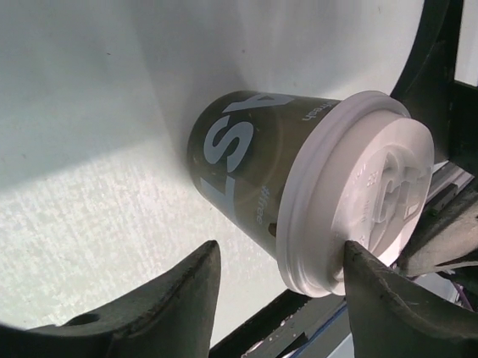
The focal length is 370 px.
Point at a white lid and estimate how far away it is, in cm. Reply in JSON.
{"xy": [360, 173], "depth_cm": 12.4}
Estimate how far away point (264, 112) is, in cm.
15.9
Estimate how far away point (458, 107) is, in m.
0.207
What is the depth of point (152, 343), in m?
0.071
